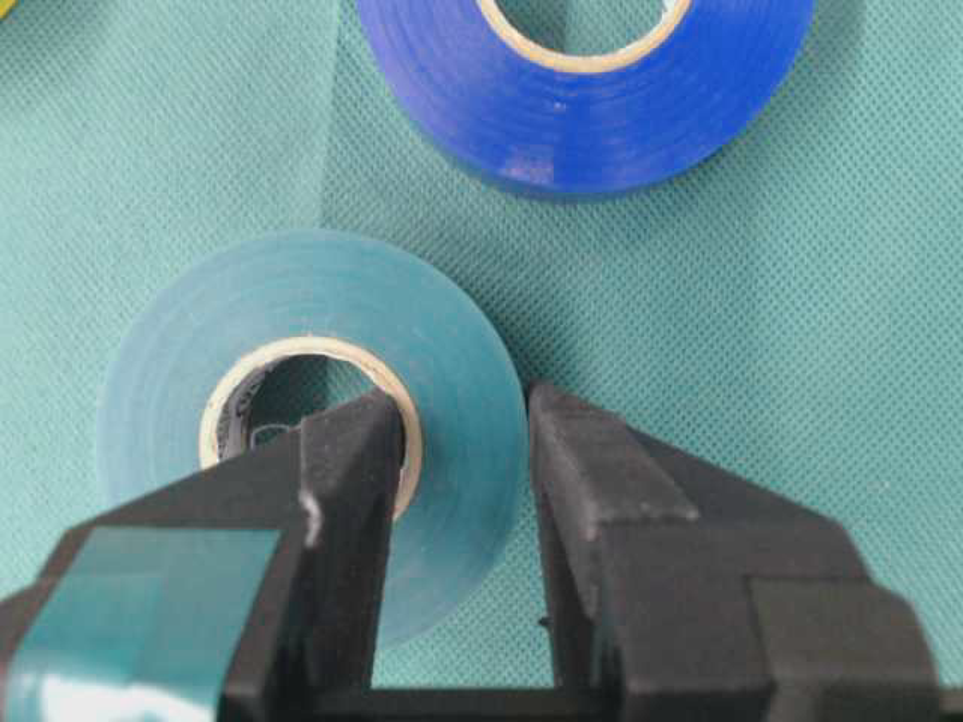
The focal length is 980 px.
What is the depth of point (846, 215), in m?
0.175
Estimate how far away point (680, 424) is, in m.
0.177
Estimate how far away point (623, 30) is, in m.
0.175
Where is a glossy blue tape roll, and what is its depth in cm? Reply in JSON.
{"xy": [552, 124], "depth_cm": 15.9}
